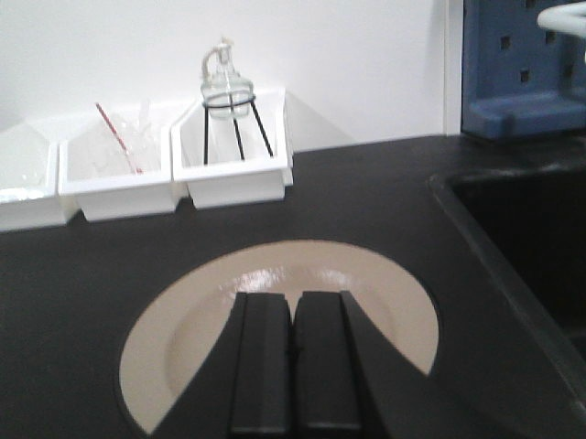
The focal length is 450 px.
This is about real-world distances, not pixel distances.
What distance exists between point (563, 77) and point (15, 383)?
84.0 cm

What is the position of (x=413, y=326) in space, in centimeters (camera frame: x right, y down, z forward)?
(8.0, 8.1, 30.6)

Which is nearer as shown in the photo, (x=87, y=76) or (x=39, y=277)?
(x=39, y=277)

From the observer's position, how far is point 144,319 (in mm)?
348

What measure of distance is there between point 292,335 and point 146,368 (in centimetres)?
24.3

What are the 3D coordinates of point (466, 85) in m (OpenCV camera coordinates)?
(0.286, -0.199, 0.755)

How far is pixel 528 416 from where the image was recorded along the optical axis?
0.943 ft

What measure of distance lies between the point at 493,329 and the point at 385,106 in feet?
1.686

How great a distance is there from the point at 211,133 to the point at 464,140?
1.361 ft

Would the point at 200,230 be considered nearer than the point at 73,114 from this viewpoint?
Yes

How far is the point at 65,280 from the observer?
1.685ft

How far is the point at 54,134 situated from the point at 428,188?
64.4 cm

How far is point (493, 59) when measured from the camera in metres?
0.733

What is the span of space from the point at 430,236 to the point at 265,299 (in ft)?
1.368

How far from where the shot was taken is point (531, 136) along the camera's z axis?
70.3 cm

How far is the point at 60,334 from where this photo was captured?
0.426 m

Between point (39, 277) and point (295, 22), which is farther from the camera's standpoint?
point (295, 22)

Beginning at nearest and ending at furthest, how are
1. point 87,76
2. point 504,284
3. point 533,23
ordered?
point 504,284, point 533,23, point 87,76

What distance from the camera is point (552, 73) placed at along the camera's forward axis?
2.440 ft

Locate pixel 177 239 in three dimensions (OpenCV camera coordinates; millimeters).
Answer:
(-144, 41, 569)

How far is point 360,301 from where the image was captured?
1.160ft

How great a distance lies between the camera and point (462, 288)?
410 millimetres

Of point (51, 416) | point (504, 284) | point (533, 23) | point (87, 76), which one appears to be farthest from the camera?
point (87, 76)
